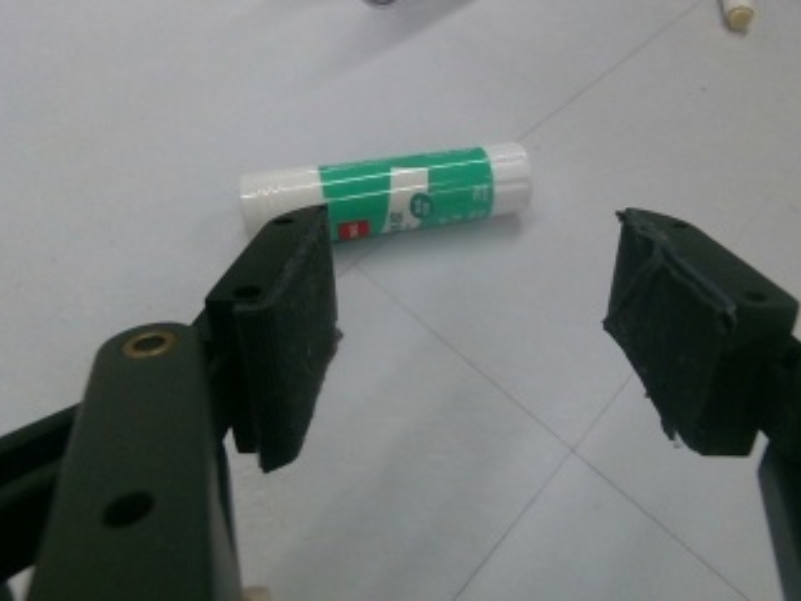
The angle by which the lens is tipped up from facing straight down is 32 deg.
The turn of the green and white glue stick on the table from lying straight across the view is 10 deg.
